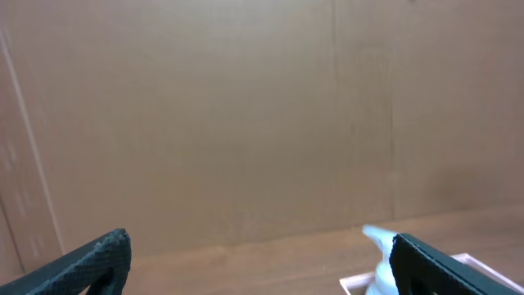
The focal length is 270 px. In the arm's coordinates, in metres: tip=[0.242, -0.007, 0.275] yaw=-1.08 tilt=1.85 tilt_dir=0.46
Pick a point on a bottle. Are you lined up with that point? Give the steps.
Bottle: at (377, 233)
Spot straight below the gripper: below the image
Offset right in the image ≈ 0.128 m
Offset up in the image ≈ 0.209 m
Image right, in the arm's axes = (cos(yaw), sin(yaw)) = (cos(-1.08), sin(-1.08)) = (0.471, -0.882)
Image up, in the arm's axes = (-sin(yaw), cos(yaw)) = (0.882, 0.471)
Move = offset right × image right + offset up × image up = 0.128 × (0.471, -0.882) + 0.209 × (0.882, 0.471) = (0.245, -0.014) m
New position = tip + move = (0.242, -0.007) + (0.245, -0.014) = (0.487, -0.021) m
Length of the move = √(0.245² + (-0.014)²) = 0.245 m
Lined up (within 0.02 m)? 0.245 ≥ 0.02, so no
